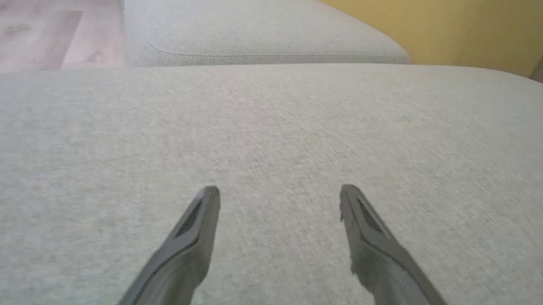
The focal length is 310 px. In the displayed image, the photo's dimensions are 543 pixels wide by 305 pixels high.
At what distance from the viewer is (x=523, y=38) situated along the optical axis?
631mm

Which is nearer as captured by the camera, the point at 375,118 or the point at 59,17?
the point at 375,118

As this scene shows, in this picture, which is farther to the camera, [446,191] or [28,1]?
[28,1]

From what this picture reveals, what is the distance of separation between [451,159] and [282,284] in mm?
153

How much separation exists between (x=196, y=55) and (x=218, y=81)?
236 millimetres

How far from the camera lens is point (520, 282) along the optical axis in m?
0.130

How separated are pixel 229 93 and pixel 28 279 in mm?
180

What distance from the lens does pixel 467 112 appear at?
0.907ft

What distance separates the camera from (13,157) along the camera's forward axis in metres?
0.157

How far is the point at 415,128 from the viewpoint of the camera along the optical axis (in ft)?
0.759

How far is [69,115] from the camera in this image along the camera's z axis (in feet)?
0.648

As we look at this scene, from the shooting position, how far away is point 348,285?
118 mm

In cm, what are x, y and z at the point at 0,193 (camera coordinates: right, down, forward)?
(-12.4, 1.9, 13.6)

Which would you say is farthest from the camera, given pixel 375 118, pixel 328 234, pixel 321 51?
pixel 321 51

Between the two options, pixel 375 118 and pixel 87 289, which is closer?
pixel 87 289

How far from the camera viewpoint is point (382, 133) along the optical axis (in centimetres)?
21.7

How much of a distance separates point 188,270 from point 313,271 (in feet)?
0.203

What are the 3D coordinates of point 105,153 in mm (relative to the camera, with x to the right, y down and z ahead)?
(-90, 0, 167)

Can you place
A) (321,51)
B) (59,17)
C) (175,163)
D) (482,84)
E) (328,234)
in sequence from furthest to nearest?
(59,17) → (321,51) → (482,84) → (175,163) → (328,234)

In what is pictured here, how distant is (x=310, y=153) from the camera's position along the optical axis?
0.611 feet

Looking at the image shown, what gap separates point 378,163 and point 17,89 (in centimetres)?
26.2

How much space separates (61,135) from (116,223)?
8.4 centimetres

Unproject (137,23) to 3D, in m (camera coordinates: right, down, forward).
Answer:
(-0.264, -0.256, 0.617)
